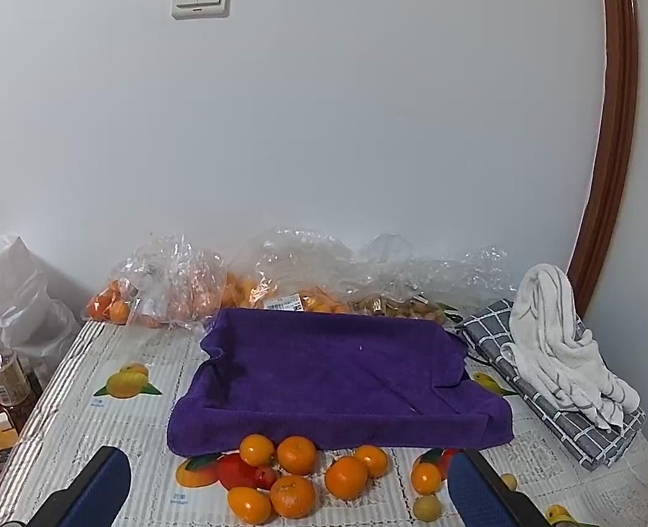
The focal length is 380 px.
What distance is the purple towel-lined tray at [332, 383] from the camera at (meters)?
0.455m
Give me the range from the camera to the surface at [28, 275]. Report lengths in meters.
0.480m
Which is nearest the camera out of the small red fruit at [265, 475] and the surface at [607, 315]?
the small red fruit at [265, 475]
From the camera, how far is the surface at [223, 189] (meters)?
0.603m
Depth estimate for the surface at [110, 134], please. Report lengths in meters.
0.541m
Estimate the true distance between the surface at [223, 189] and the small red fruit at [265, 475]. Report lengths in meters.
0.449m
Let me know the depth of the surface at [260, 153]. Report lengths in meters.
0.590m
